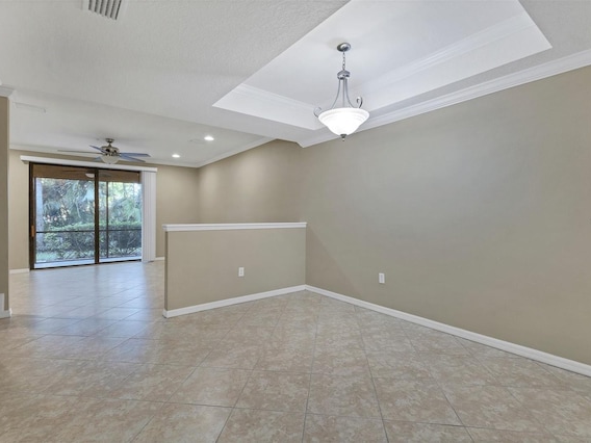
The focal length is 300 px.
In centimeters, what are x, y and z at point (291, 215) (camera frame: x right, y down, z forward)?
(-6, -10, 496)

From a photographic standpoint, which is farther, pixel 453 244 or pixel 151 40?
pixel 453 244

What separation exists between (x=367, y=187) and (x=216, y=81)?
2.13 m

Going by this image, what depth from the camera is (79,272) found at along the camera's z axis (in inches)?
238

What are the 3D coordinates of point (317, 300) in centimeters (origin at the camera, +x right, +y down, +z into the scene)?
(32, 111, 417)

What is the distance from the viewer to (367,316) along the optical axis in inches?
137

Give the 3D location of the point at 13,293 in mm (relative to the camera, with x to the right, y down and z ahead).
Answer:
(-4269, 1094, 4461)

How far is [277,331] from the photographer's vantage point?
10.0 ft

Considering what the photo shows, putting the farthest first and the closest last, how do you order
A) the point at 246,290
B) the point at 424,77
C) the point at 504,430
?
the point at 246,290
the point at 424,77
the point at 504,430

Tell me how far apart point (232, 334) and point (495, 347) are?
2.45 metres

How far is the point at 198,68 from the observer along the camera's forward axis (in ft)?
8.01

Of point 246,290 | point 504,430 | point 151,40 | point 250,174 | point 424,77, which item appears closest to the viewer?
point 504,430

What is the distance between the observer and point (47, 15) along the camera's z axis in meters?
1.80

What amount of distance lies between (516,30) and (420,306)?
2.60m

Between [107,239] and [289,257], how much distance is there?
17.4 ft

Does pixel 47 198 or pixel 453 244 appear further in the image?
pixel 47 198

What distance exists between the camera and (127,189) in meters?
7.55

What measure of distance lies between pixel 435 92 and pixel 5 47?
349 centimetres

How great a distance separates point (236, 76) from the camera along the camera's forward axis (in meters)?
2.58

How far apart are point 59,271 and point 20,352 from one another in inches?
172

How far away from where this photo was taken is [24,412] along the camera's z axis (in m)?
1.76

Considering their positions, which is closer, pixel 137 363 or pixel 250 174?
pixel 137 363

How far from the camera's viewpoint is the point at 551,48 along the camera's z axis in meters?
2.11
